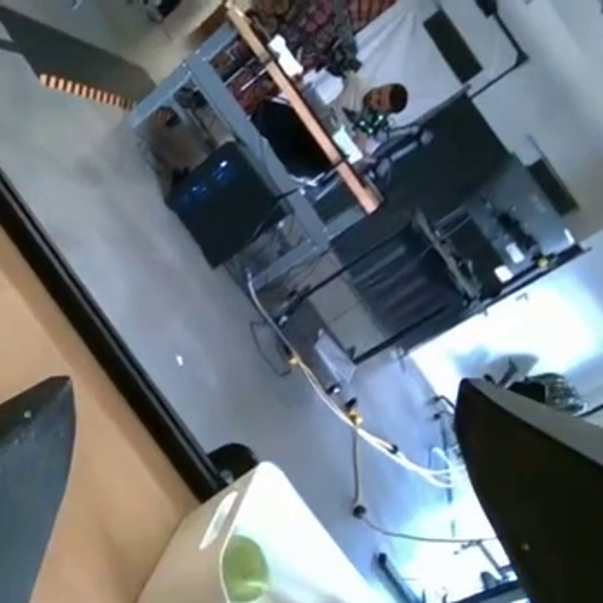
Compute the distance along the gripper's forward axis from the finger tips to the white basket at (319, 595). A rough figure will do.
Answer:
0.25 m.
Quick one: is the white basket at (319, 595) leftward of the tool tip? Reply YES or NO.
Answer:
NO.
For alignment with the white basket at (319, 595), how much vertical motion in the tool frame does the gripper need? A rough figure will do.
Answer:
0.32 m down.
